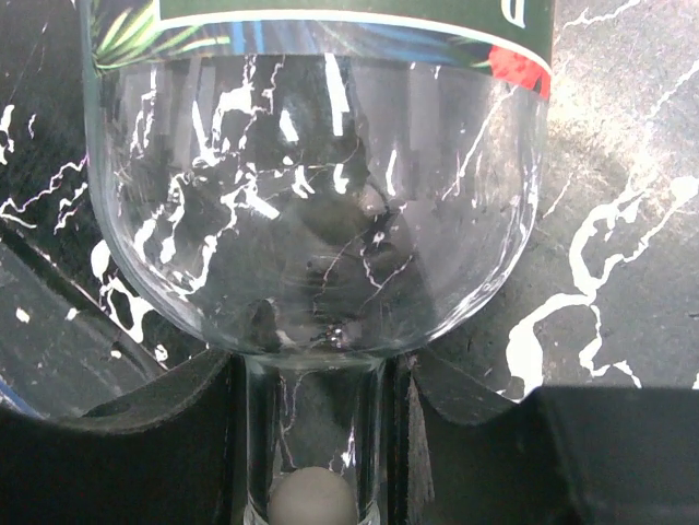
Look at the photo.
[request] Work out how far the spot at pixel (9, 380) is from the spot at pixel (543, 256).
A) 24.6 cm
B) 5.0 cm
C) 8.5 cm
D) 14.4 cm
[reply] A)
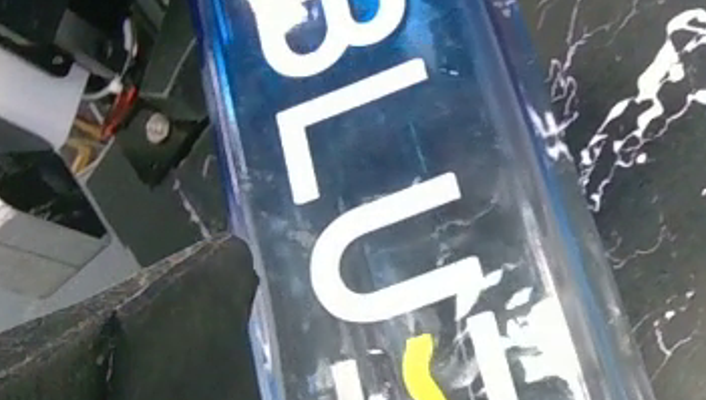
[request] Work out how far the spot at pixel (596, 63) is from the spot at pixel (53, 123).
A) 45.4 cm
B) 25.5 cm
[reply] B)
